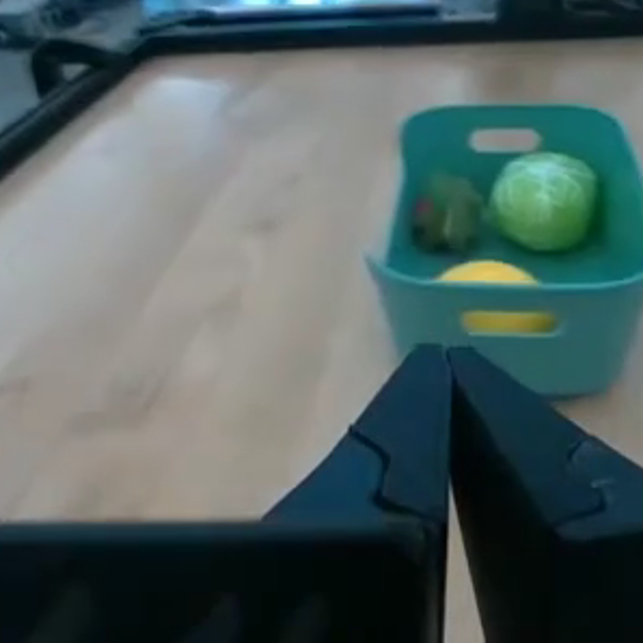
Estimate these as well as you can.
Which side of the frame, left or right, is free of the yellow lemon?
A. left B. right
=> A
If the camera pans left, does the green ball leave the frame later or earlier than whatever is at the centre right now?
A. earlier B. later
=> A
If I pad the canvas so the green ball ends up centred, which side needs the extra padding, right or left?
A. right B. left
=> A
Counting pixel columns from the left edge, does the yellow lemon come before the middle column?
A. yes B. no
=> B
